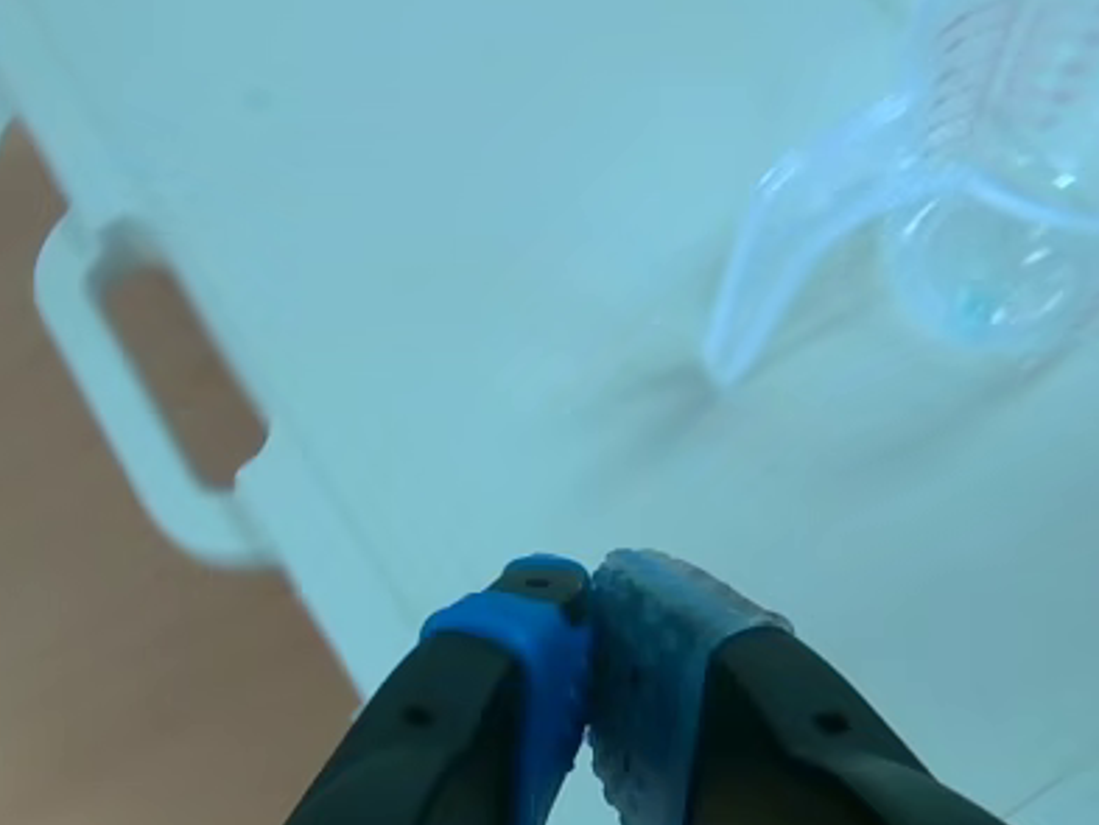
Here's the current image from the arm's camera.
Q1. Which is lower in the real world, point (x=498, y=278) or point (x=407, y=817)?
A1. It's point (x=498, y=278).

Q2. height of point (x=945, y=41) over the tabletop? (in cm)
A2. It's 7.9 cm up.

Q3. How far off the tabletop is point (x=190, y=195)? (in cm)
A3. Its height is 0.0 cm.

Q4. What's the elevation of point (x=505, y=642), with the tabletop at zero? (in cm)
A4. It's 19.8 cm up.

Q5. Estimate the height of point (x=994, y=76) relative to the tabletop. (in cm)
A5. It's 6.5 cm up.

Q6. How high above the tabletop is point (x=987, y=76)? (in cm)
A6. It's 6.6 cm up.

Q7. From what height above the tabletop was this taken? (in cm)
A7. The camera is at 30.1 cm.

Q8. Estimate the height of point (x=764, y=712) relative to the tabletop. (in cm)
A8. Its height is 20.8 cm.

